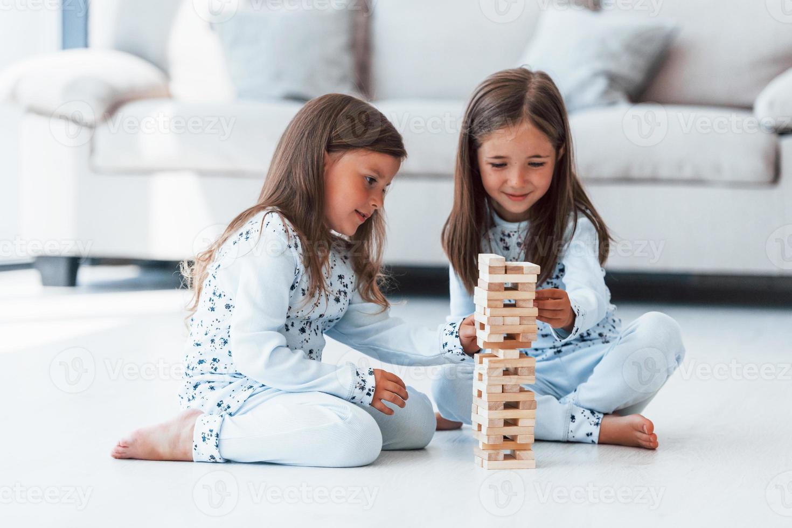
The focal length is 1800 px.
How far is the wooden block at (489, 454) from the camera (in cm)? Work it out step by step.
Edge pixels: (474, 451), (504, 457)
Physical size ≈ 4.6 cm
Apparent size = √((504 − 474)² + (457 − 451)²) = 31 px
Depth = focal length × physical size / apparent size = 1800 × 4.6 / 31 = 267.1 cm
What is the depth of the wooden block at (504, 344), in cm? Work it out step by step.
Edge pixels: (478, 345), (531, 343)
Physical size ≈ 7.9 cm
Apparent size = √((531 − 478)² + (345 − 343)²) = 53 px
Depth = focal length × physical size / apparent size = 1800 × 7.9 / 53 = 268.3 cm
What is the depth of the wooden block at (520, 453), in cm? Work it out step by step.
Edge pixels: (506, 453), (534, 453)
Physical size ≈ 4.1 cm
Apparent size = 534 − 506 = 28 px
Depth = focal length × physical size / apparent size = 1800 × 4.1 / 28 = 263.6 cm
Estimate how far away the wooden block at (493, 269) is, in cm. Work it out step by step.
Edge pixels: (478, 269), (505, 269)
Physical size ≈ 4.0 cm
Apparent size = 505 − 478 = 27 px
Depth = focal length × physical size / apparent size = 1800 × 4.0 / 27 = 266.7 cm
